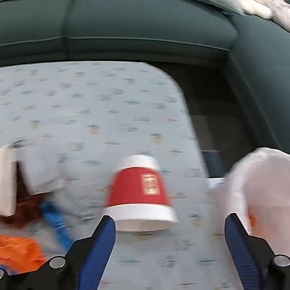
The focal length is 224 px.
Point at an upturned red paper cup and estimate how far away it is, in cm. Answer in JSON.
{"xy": [141, 194], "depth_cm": 24.5}
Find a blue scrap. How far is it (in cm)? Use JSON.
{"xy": [55, 223], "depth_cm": 22.4}
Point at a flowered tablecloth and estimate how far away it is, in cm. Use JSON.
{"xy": [95, 112], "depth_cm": 33.8}
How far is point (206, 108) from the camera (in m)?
1.08
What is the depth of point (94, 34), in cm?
66.8
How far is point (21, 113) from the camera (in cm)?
30.0
